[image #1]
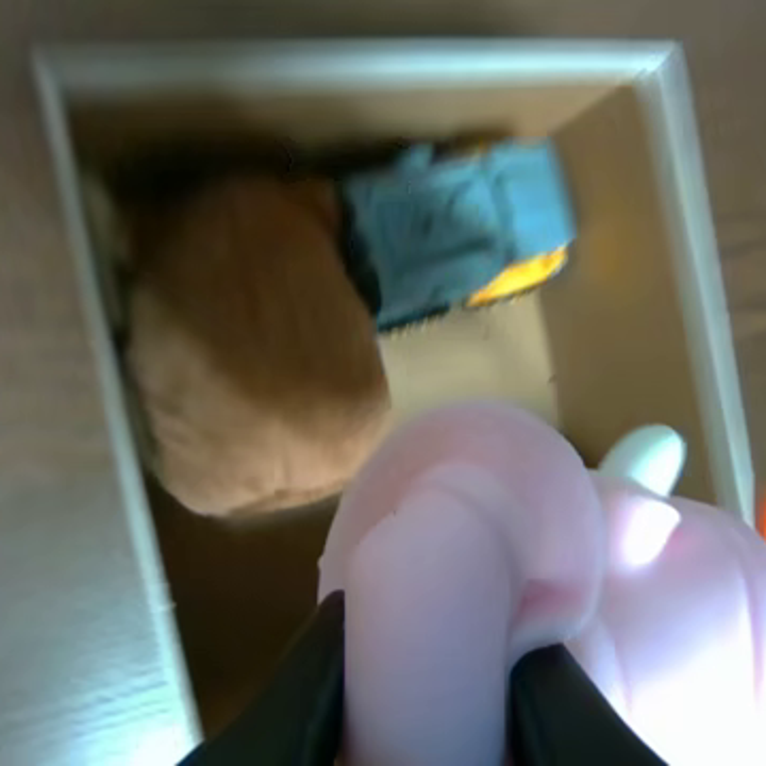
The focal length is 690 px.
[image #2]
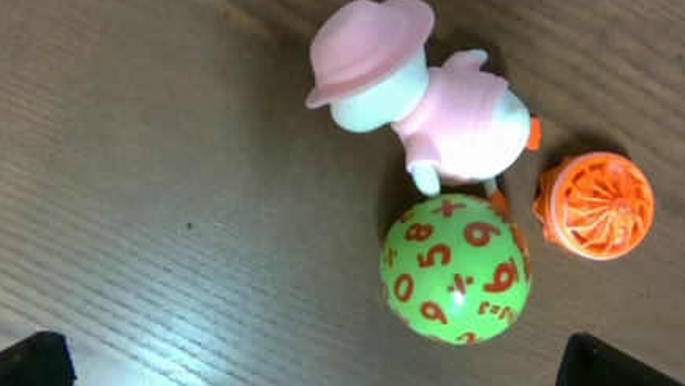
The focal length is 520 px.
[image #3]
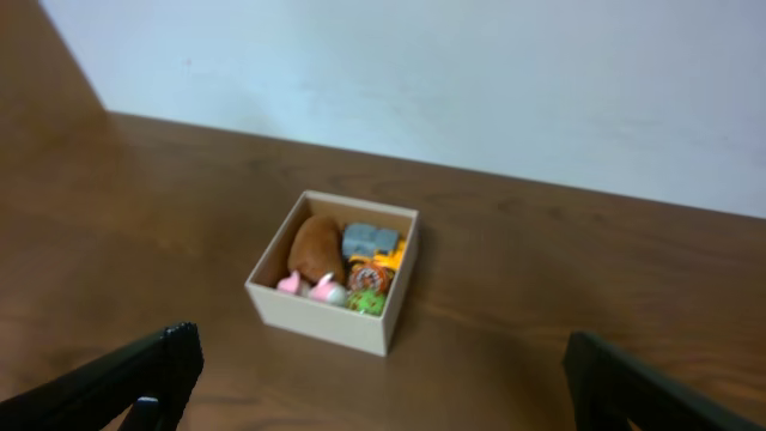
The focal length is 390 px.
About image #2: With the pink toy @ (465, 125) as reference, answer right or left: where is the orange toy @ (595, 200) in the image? right
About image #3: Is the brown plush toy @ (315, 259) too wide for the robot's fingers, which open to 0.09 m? no
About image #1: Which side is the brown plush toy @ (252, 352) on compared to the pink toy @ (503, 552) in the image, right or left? left
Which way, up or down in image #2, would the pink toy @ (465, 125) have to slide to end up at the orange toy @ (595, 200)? down
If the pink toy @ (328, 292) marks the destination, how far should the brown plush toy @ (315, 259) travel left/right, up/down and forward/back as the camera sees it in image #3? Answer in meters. 0.021 m to the right, 0.045 m down, 0.017 m back
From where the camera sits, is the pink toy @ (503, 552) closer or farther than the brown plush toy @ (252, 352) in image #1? closer
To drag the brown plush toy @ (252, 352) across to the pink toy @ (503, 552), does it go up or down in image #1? down
